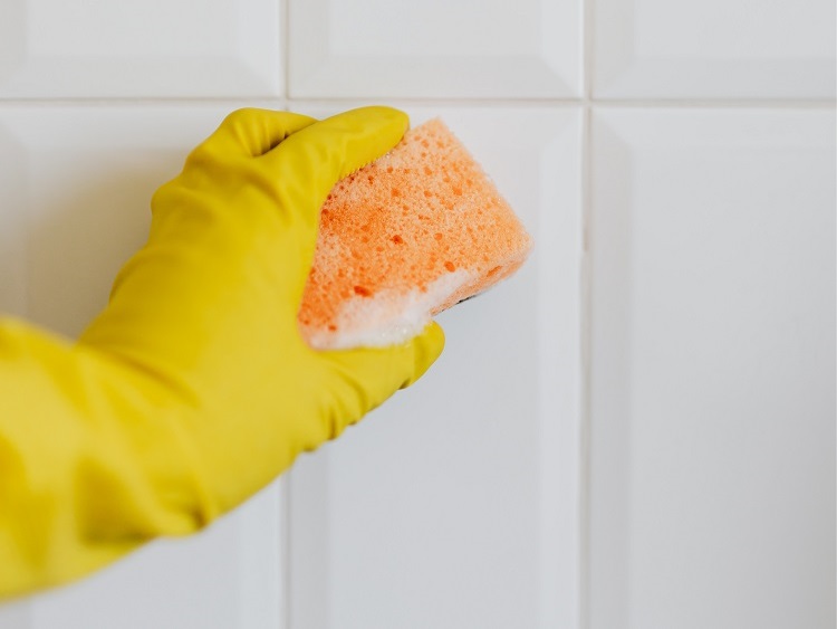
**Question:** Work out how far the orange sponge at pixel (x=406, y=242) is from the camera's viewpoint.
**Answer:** Around 38.9 cm

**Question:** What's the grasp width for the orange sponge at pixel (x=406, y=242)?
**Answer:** Around 5.9 cm

